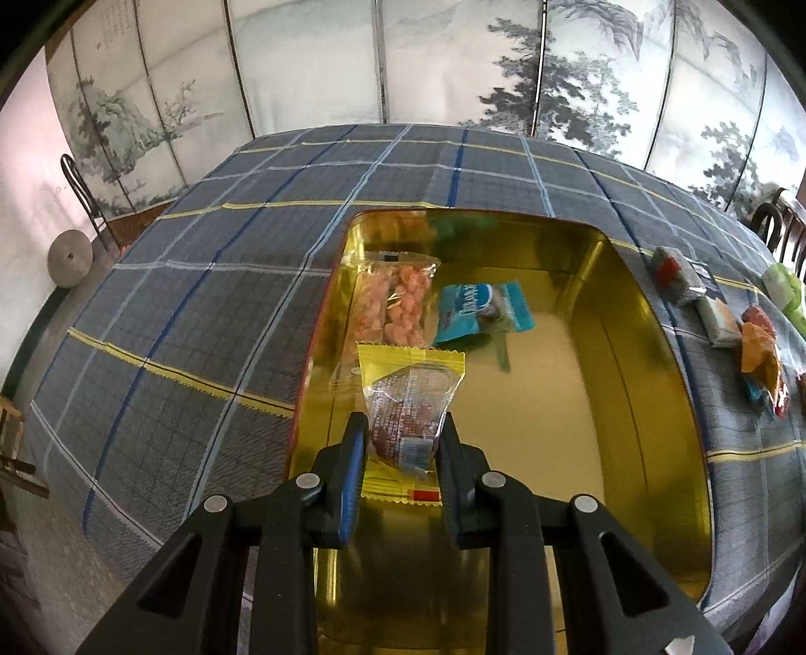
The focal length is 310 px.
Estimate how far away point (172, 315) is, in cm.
21.4
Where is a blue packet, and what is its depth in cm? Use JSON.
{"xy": [468, 308], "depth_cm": 17.2}
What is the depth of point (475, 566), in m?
0.113
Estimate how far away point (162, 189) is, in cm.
109.0
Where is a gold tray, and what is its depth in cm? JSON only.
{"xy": [589, 410], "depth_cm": 15.5}
